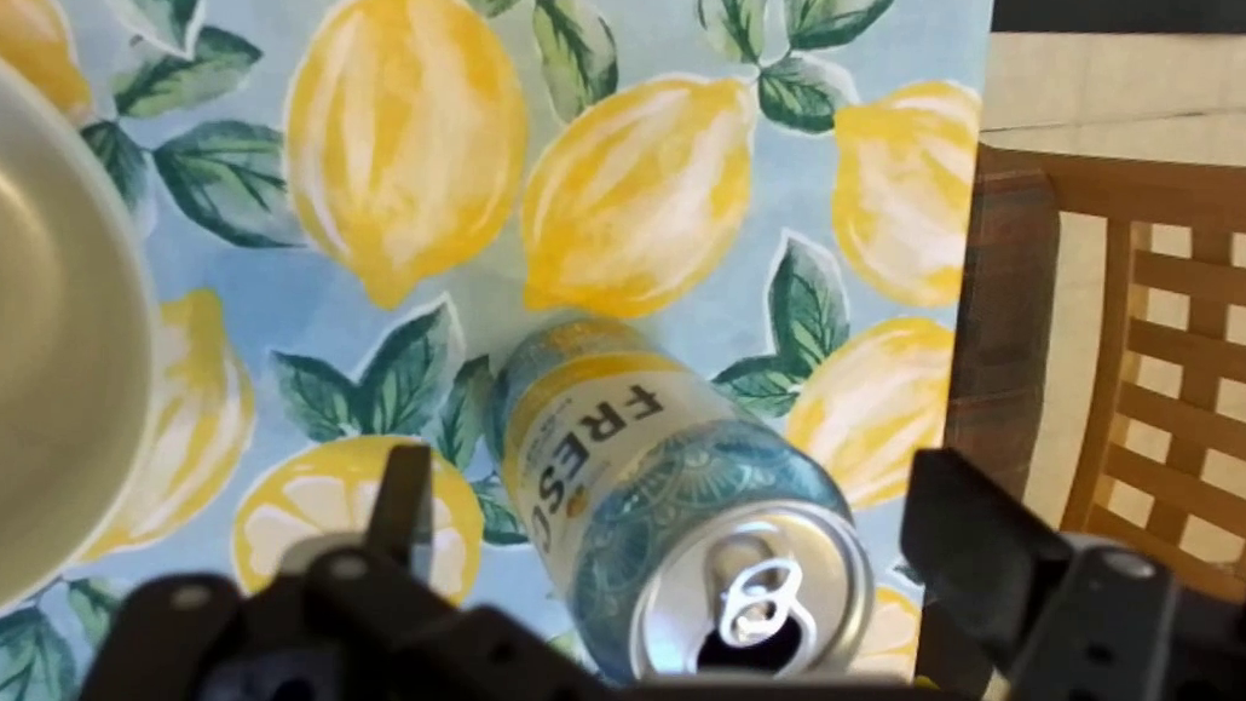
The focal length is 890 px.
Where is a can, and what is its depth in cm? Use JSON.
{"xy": [682, 512], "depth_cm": 17.4}
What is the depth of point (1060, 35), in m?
1.155
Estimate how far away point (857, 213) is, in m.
0.293
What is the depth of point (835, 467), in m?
0.322
